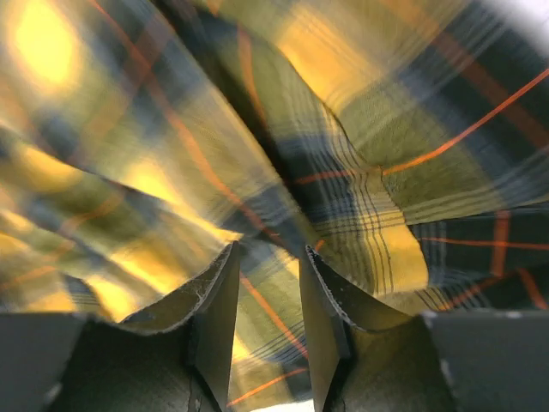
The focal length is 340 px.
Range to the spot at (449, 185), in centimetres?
13.8 centimetres.
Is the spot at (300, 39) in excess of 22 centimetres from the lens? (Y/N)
N.
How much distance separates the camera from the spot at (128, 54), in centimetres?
18.3 centimetres.
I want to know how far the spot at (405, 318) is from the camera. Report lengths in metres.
0.071 metres.
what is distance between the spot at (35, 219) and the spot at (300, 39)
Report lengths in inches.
9.8 inches.
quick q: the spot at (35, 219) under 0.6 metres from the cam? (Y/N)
Y.
